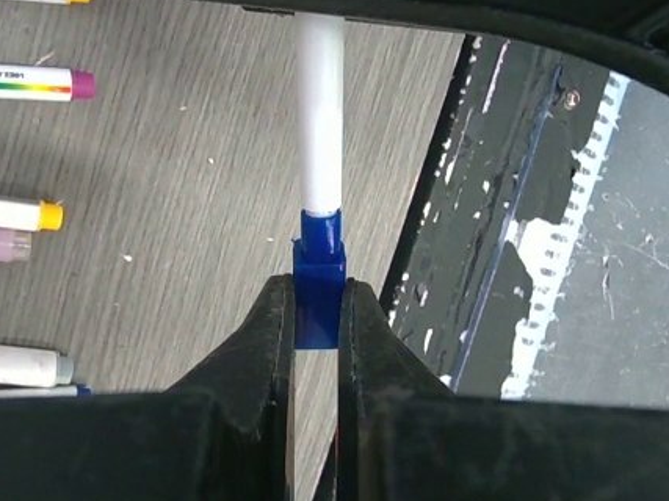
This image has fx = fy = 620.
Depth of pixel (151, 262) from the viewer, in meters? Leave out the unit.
0.240
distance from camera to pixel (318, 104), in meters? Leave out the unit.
0.121
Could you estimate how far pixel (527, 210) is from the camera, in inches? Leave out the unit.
13.9
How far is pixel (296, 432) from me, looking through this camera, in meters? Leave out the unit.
0.301
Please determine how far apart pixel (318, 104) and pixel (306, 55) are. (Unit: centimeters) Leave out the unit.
1.0
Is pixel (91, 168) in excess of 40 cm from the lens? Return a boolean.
false
